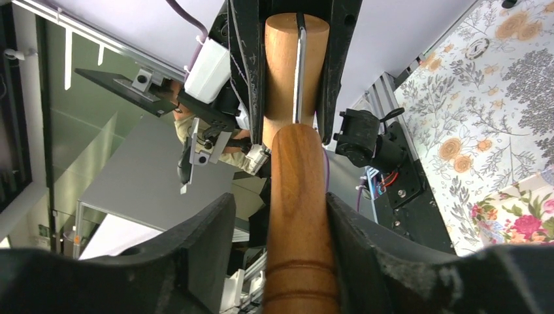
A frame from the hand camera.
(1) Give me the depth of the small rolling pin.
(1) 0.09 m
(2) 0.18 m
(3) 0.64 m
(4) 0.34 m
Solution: (1)
